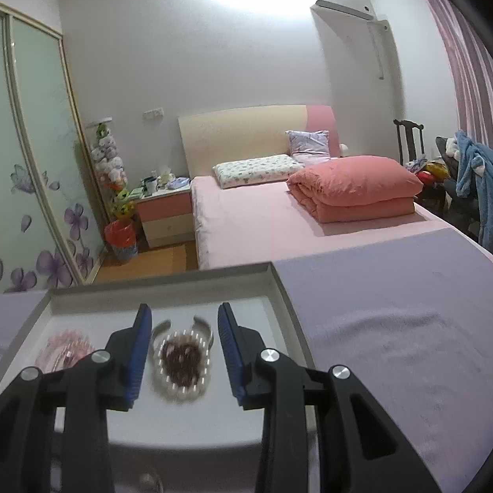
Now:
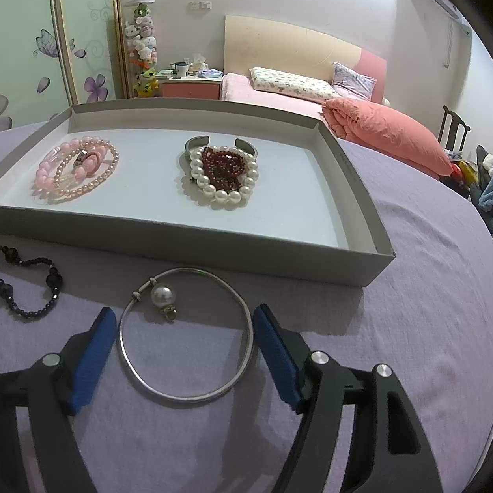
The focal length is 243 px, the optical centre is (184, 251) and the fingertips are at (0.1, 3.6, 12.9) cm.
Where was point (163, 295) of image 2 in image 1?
[147, 481]
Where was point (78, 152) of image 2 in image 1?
[65, 354]
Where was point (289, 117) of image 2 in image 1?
[242, 270]
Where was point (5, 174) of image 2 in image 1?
[9, 366]
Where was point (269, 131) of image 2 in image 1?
[226, 289]
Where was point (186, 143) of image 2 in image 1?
[151, 332]
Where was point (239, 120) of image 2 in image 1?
[197, 286]
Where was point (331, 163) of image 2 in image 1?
[283, 311]
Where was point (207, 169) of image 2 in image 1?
[168, 367]
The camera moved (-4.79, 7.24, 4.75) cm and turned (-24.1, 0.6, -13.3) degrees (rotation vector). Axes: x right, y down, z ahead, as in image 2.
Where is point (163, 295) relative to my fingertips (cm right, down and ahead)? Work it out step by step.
Match in image 1: (147, 481)
Lens distortion: too large to triangulate
Estimated depth ≈ 12.3 cm
Right of the camera = (x - centre x) × depth / focal length = (163 - 184) × 12.3 / 243 = -1.1 cm
Down from the camera = (y - centre y) × depth / focal length = (295 - 251) × 12.3 / 243 = 2.2 cm
From the fingertips = (right, down, depth) - fingertips = (-1.1, 2.2, 12.3) - (0.1, 3.6, 12.9) = (-1.2, -1.4, -0.6) cm
Between the fingers? maybe
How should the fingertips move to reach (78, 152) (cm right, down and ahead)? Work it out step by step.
Match in image 1: (65, 354)
Lens distortion: too large to triangulate
Estimated depth ≈ 20.1 cm
Right of the camera ≈ -10.1 cm
Down from the camera ≈ -9.4 cm
From the fingertips = (right, down, depth) - fingertips = (-10.1, -9.4, 20.1) - (0.1, 3.6, 12.9) = (-10.2, -13.0, 7.2) cm
Between the fingers? no
